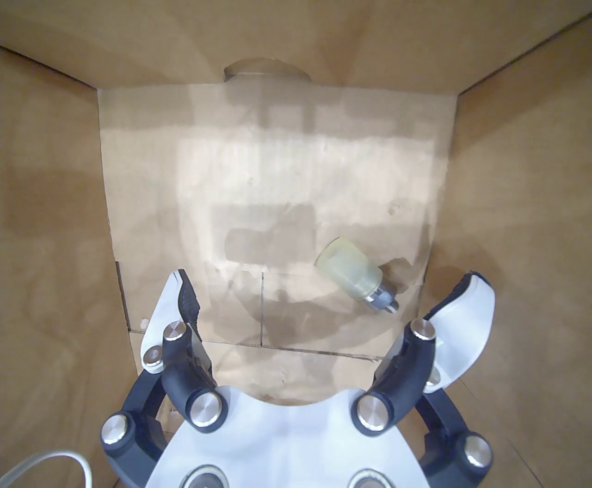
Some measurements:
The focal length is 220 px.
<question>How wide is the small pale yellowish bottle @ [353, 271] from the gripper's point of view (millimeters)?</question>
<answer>Approx. 26 mm.</answer>
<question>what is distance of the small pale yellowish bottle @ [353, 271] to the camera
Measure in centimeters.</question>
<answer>Approx. 14.3 cm.</answer>
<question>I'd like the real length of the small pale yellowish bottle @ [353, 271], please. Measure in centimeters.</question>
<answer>Approx. 6.2 cm.</answer>
